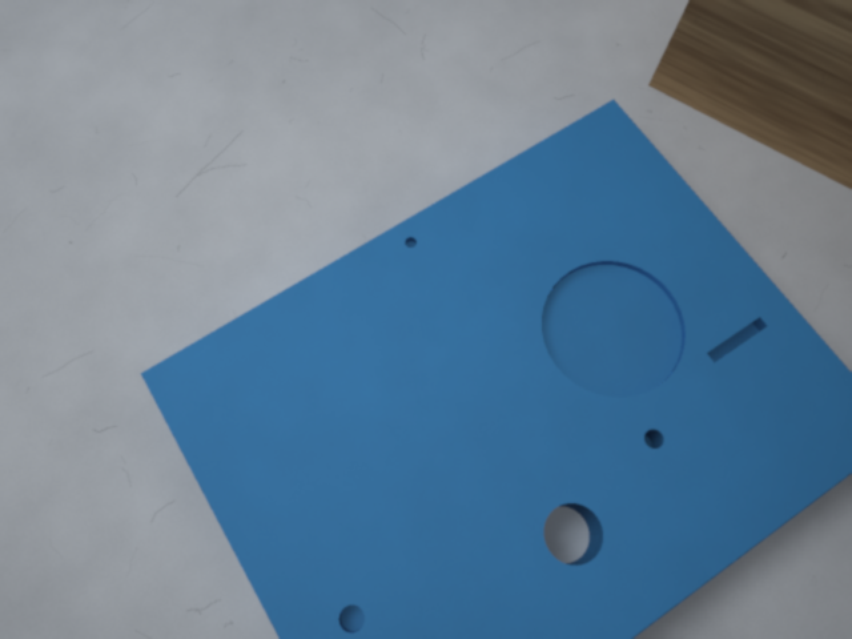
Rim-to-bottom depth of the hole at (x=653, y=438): 0.014m
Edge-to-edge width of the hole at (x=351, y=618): 0.008m
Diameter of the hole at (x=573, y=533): 0.020m
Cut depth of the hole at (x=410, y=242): 0.004m
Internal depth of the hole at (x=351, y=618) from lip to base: 0.005m
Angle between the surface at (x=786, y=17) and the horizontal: 90°
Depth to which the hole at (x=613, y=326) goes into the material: 0.004m
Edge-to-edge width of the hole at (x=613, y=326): 0.054m
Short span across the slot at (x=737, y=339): 0.004m
